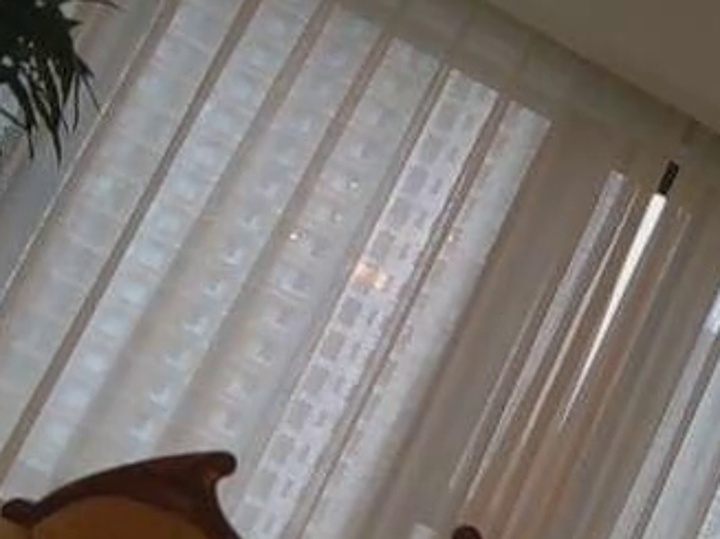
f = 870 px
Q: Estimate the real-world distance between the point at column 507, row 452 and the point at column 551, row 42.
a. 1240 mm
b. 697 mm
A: a
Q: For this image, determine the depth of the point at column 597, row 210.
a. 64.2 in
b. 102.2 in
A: b
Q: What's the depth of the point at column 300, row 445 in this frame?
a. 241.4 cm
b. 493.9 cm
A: a
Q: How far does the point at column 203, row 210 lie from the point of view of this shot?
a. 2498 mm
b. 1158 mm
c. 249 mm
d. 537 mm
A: a
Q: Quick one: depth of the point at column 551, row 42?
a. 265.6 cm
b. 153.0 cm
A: a
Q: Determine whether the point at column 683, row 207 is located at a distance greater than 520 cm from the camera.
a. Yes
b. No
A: b
